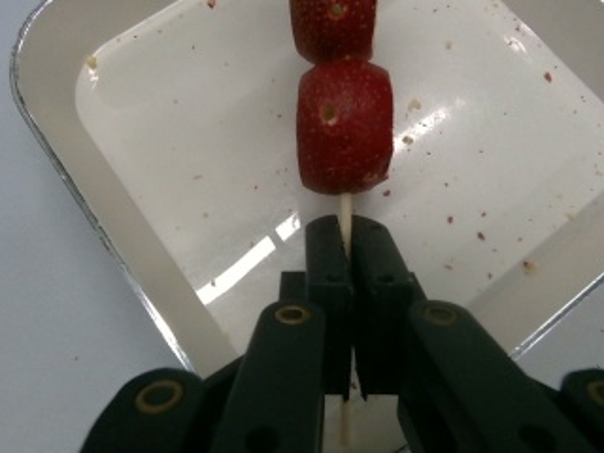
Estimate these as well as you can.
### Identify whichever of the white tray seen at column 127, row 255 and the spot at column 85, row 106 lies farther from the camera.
Comparing the spot at column 85, row 106 and the white tray seen at column 127, row 255, the more distant object is the spot at column 85, row 106.

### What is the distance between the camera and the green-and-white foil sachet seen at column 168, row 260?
I can't find the green-and-white foil sachet in this picture.

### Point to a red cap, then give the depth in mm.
I don't see any red cap in this image.

